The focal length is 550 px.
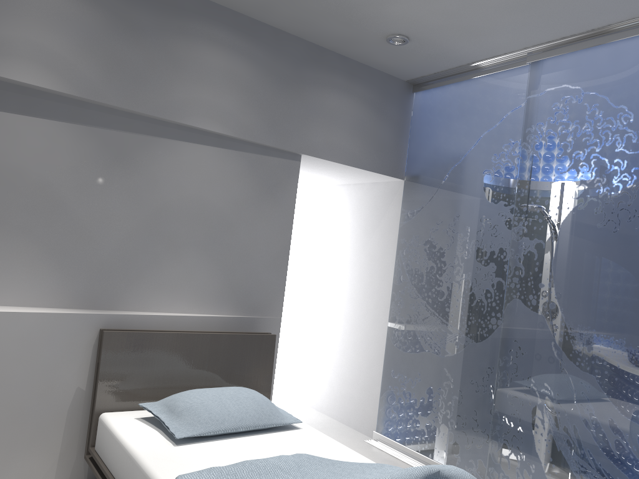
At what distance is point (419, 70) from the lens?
156 inches

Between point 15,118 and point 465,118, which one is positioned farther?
point 465,118

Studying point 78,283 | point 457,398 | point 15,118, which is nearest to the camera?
point 15,118

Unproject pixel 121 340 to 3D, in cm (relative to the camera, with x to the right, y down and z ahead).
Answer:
(-103, 52, 287)

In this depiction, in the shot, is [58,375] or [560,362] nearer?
[58,375]

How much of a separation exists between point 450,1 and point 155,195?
1931 mm

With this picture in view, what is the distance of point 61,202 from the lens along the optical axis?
2.88 metres

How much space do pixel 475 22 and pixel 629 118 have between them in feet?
3.22

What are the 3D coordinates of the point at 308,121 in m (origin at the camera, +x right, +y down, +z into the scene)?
(-0.07, -0.79, 3.71)

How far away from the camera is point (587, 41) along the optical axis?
3.12 metres

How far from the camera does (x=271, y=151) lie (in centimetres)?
359

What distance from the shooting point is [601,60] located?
304 centimetres

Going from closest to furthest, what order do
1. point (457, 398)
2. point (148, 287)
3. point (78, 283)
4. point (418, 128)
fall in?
1. point (78, 283)
2. point (148, 287)
3. point (457, 398)
4. point (418, 128)

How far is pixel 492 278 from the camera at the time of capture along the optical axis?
349cm

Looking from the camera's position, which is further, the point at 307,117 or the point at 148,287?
the point at 307,117

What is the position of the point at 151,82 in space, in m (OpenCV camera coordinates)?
(-0.93, -0.87, 3.06)

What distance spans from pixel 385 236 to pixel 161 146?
1.94 m

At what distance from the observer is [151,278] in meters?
3.17

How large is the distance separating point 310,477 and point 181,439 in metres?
0.69

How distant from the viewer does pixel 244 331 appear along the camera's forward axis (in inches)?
137

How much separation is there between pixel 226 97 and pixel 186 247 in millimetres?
933

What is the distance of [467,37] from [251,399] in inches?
96.0

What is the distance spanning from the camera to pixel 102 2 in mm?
2888
